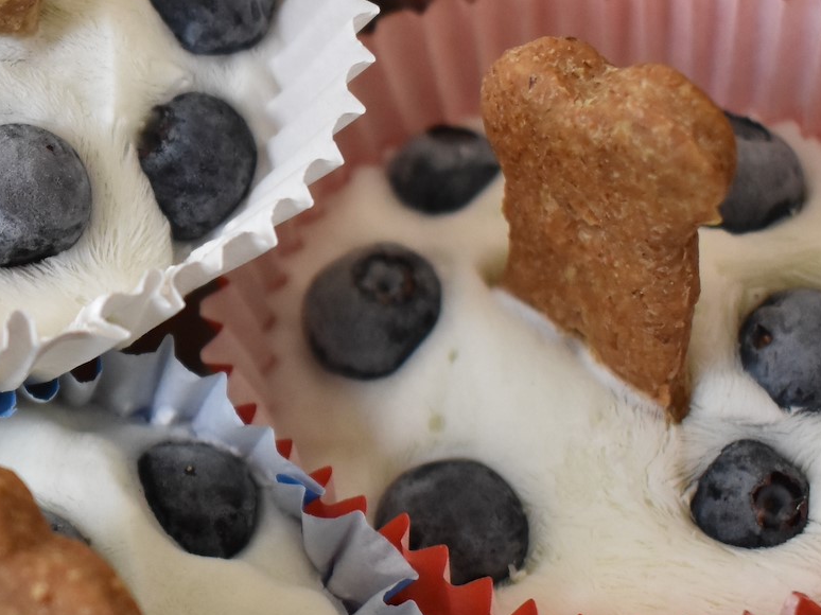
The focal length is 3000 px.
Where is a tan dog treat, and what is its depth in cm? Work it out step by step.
Position in the image: (606, 201)
Edges: (563, 40), (669, 414)
Size in the image = √((669 - 563)² + (414 - 40)²) = 389 px
Physical size ≈ 3.0 cm
Distance from the camera = focal length · physical size / size in the image = 3000 · 3.0 / 389 = 23.1 cm
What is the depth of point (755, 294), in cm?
24.6
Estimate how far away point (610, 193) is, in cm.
22.7
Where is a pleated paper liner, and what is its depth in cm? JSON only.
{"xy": [765, 89], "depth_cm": 26.1}
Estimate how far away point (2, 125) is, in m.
0.228
